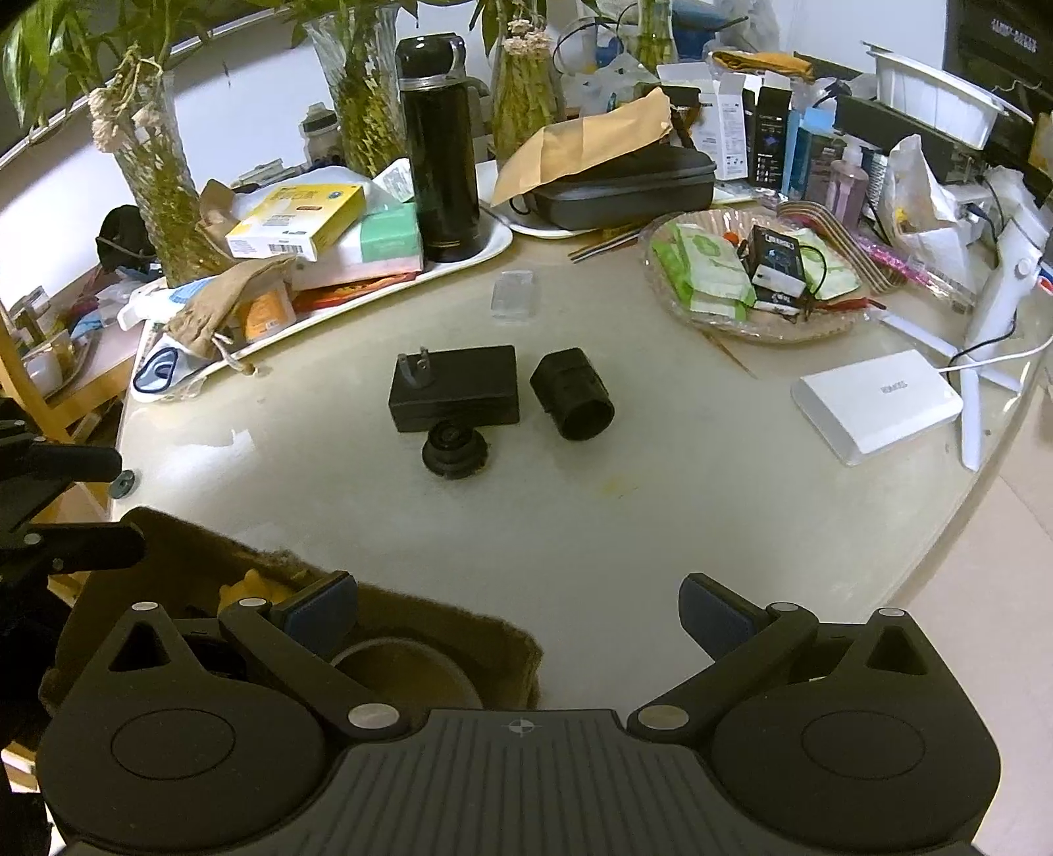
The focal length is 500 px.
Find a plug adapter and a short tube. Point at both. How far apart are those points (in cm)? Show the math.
Plug adapter: pixel (455, 387), depth ≈ 32.1 cm
Short tube: pixel (572, 394), depth ≈ 29.7 cm
Offset across the image ≈ 7.5 cm
Depth offset = 32.1 - 29.7 = 2.4 cm
Total distance = √(offset across the image² + depth offset²) = √(7.5² + 2.4²) = 7.9 cm
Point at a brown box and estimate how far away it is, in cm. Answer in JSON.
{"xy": [409, 613], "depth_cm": 18.5}
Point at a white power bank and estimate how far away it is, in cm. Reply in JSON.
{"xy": [876, 409], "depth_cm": 29.1}
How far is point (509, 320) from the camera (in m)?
0.41
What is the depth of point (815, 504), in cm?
27.5
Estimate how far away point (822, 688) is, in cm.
5.5
